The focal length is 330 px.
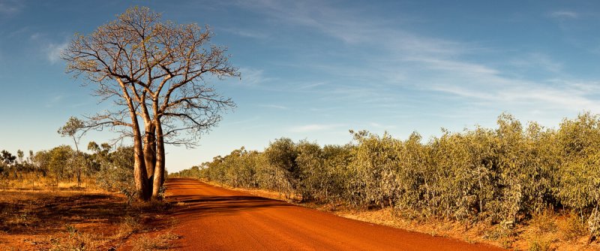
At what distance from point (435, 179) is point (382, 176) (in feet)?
9.85

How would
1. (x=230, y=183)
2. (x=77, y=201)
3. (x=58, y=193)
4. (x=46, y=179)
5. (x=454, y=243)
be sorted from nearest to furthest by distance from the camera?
(x=454, y=243) < (x=77, y=201) < (x=58, y=193) < (x=46, y=179) < (x=230, y=183)

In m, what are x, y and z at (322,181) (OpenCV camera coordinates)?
(1.70, 4.14, 24.67)

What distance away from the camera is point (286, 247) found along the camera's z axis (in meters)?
10.7

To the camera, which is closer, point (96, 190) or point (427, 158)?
point (427, 158)

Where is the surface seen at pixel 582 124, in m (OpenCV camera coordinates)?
(12.49, -0.05, 14.72)

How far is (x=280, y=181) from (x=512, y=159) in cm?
2080

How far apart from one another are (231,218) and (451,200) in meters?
10.4

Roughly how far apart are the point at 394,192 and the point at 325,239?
747 cm

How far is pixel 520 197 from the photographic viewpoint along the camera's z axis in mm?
12719

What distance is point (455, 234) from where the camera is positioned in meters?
13.2

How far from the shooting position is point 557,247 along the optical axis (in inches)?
428

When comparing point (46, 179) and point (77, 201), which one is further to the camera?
point (46, 179)

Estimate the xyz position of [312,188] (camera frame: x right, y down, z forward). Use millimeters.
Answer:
(966, 4890, 25984)

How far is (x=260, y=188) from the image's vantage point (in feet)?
164

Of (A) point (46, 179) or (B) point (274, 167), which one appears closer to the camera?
(B) point (274, 167)

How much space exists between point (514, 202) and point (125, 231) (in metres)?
14.9

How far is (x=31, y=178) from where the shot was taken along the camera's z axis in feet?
154

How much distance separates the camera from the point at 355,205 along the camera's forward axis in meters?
21.8

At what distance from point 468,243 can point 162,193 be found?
1976cm

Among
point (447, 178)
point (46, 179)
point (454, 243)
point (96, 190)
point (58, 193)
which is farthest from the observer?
point (46, 179)

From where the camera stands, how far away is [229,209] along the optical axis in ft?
67.7

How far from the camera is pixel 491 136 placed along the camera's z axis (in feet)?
46.4
